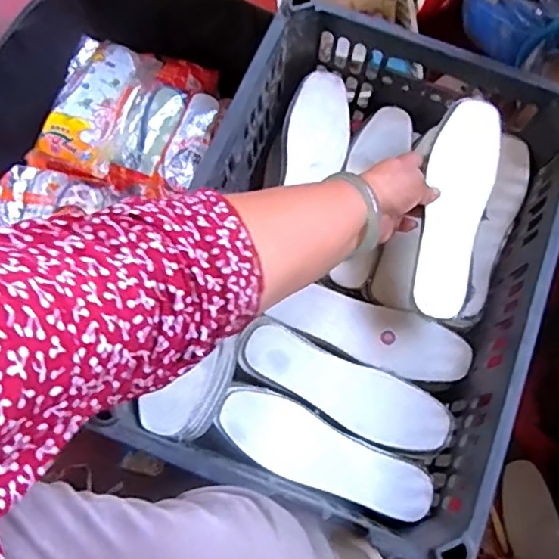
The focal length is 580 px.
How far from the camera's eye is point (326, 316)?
2.067 feet

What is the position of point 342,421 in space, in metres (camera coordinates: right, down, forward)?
(0.065, 0.147, 0.597)

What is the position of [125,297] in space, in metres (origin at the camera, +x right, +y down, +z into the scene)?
(-0.071, 0.008, 0.267)

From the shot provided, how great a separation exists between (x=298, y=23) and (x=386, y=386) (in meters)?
0.396

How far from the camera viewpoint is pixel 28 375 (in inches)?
8.34

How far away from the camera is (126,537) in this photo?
298mm

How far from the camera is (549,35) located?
71.3cm

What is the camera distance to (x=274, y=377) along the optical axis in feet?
1.985

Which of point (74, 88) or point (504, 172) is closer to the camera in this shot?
point (504, 172)

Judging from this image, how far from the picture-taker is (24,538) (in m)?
0.294

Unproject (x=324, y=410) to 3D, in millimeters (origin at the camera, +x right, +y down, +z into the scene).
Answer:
(46, 136, 600)

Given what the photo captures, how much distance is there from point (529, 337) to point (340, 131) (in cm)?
33.2

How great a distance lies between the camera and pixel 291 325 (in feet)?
2.036

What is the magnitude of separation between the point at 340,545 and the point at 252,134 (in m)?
0.483

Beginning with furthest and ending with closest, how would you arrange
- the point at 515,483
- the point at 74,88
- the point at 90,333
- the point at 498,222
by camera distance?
the point at 74,88 → the point at 515,483 → the point at 498,222 → the point at 90,333

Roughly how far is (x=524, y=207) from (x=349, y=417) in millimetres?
308

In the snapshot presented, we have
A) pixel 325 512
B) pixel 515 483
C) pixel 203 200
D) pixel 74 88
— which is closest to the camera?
pixel 203 200

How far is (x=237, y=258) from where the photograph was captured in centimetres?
35.8

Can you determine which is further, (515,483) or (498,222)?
(515,483)

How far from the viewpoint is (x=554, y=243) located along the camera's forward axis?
1.777 feet

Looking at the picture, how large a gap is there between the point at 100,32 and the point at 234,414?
1.806 feet

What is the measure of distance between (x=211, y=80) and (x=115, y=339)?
0.685 m

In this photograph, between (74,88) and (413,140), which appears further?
(74,88)
